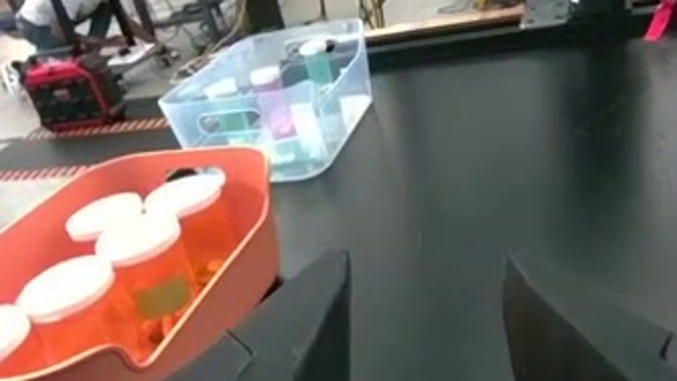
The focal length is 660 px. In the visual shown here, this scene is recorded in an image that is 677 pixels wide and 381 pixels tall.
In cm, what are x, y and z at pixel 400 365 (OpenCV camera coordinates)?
(2.6, 7.3, 27.6)

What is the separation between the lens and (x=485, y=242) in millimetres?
326

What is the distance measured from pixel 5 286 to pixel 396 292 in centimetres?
22.1

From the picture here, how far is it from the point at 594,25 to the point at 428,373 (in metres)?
0.351

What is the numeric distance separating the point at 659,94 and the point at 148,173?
32.9 cm

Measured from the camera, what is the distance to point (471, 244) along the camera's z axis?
0.329m

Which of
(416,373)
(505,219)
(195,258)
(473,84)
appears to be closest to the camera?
(416,373)

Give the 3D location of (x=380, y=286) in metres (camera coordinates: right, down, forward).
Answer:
(0.021, 0.047, 0.322)

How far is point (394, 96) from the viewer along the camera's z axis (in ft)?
1.630

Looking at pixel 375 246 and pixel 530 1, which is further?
pixel 530 1

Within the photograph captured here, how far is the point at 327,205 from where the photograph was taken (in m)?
0.398

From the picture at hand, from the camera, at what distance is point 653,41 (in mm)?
451

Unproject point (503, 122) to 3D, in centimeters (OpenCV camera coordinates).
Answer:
(10.7, -4.4, 41.9)

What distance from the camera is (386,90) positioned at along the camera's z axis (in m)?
0.511

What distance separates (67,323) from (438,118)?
263 millimetres

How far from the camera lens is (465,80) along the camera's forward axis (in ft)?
1.600

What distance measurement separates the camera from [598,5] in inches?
20.44

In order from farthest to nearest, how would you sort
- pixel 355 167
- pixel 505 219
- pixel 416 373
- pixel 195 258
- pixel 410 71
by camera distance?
1. pixel 410 71
2. pixel 355 167
3. pixel 195 258
4. pixel 505 219
5. pixel 416 373

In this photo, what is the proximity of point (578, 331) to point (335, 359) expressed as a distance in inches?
1.18

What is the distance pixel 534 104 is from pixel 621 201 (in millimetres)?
125

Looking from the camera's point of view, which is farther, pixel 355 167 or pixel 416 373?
pixel 355 167

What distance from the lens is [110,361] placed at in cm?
27.5
